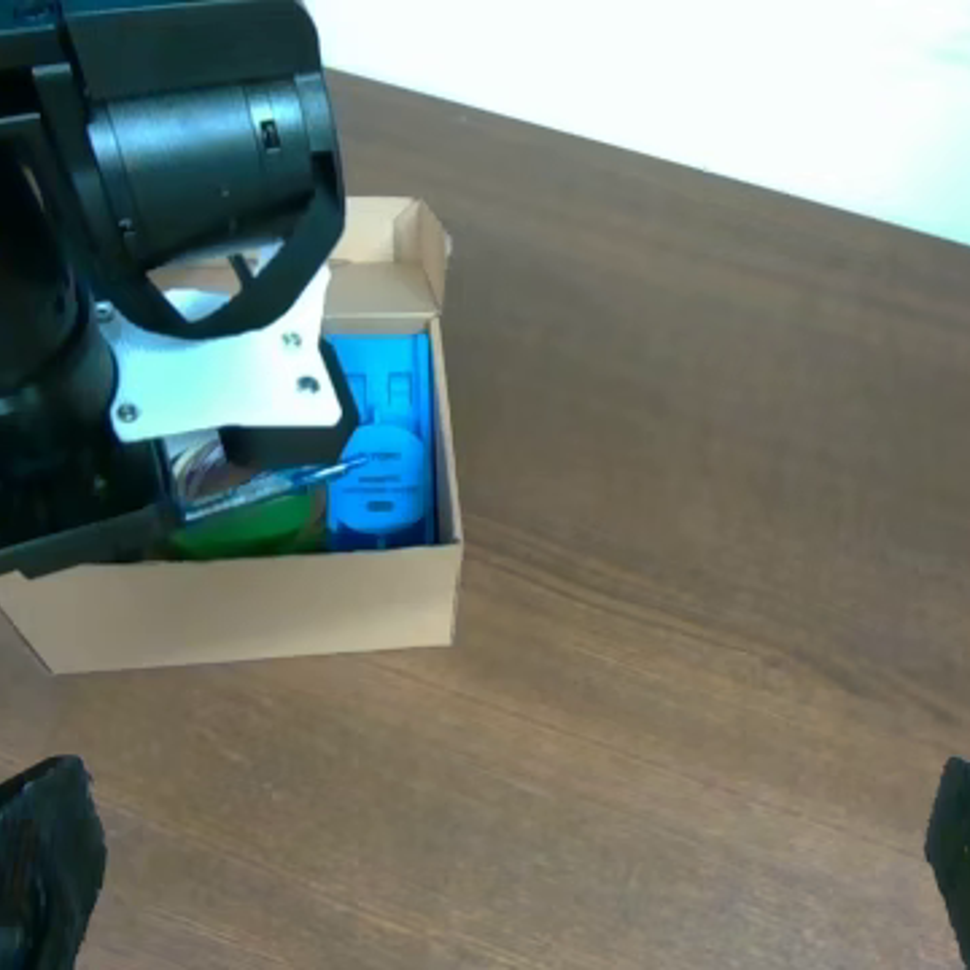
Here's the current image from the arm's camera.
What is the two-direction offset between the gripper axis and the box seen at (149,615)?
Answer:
16.4 centimeters to the left, 13.9 centimeters down
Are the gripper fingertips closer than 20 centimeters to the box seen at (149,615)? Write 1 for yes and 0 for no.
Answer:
0
